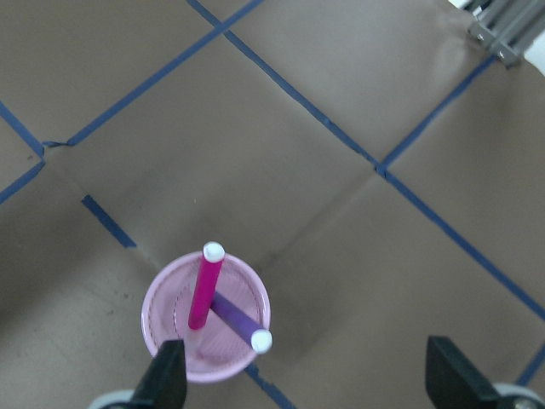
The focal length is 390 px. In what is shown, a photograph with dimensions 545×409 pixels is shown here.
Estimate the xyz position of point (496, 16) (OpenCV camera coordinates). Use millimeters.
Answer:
(255, -216, 456)

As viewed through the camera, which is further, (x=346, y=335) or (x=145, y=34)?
(x=145, y=34)

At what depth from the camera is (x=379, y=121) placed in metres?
0.439

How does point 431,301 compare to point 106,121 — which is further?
point 106,121

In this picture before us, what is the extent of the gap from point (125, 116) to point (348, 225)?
26.3 centimetres

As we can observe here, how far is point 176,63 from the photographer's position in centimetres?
44.3

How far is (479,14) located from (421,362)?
0.406m

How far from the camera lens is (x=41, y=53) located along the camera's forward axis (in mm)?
435

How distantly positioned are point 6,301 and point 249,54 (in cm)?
35.3

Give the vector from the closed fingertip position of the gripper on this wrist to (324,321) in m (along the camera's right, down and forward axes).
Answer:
(0.034, 0.055, 0.218)

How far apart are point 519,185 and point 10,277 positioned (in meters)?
0.528

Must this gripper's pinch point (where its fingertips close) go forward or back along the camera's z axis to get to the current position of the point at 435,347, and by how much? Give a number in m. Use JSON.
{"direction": "back", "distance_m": 0.023}

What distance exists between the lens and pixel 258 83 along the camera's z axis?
44.3cm

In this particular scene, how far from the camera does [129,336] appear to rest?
36.3cm

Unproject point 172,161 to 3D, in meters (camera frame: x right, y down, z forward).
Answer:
(-0.110, -0.042, 0.411)

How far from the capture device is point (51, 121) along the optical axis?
16.32 inches

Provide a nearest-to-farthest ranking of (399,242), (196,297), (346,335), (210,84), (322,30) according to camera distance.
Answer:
(196,297) → (346,335) → (399,242) → (210,84) → (322,30)

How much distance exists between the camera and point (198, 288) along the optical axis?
0.292m

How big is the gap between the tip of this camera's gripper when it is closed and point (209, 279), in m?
0.137

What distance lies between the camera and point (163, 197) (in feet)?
1.313

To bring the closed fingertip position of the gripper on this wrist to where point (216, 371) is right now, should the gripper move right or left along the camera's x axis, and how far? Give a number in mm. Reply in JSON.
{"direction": "left", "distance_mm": 54}

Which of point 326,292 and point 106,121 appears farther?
point 106,121

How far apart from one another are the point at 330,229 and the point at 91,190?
246mm

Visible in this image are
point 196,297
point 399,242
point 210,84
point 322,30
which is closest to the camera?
point 196,297

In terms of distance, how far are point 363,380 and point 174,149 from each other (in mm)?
295

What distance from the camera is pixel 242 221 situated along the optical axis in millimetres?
399

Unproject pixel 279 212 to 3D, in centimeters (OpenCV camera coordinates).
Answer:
(0.2, 1.1, 40.4)
